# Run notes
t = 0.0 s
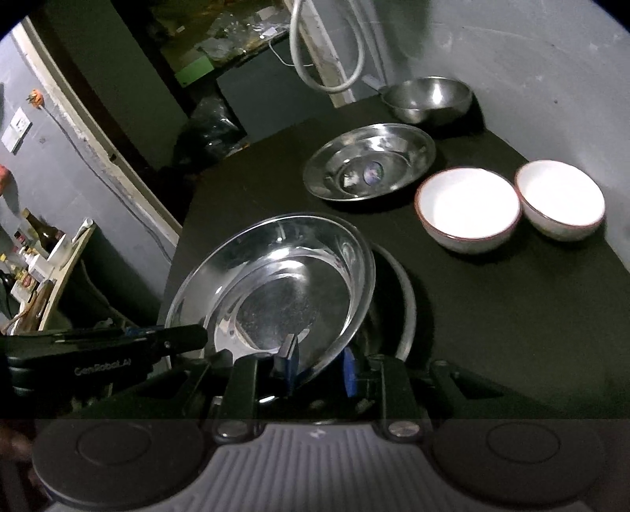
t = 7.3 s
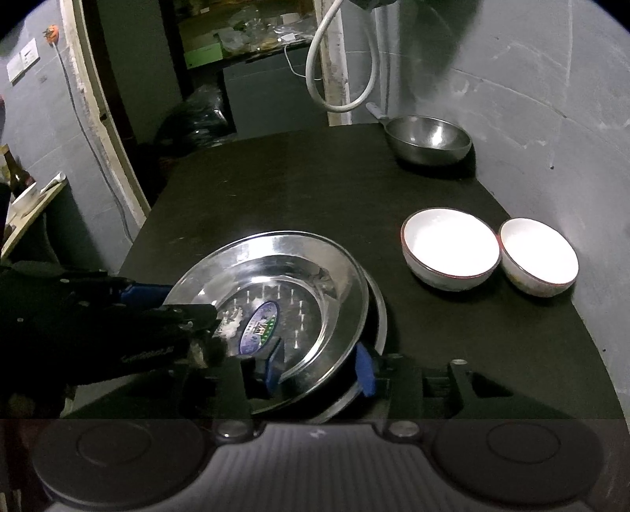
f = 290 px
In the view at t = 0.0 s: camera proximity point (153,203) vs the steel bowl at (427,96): the steel bowl at (427,96)
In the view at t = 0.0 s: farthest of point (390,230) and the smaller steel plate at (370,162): the smaller steel plate at (370,162)
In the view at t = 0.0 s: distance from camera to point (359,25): 0.491 m
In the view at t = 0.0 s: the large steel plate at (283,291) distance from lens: 0.210 m
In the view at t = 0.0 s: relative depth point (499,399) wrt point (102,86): -1.034 m
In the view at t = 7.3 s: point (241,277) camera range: 0.217 m
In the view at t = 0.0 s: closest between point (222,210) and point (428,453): point (428,453)
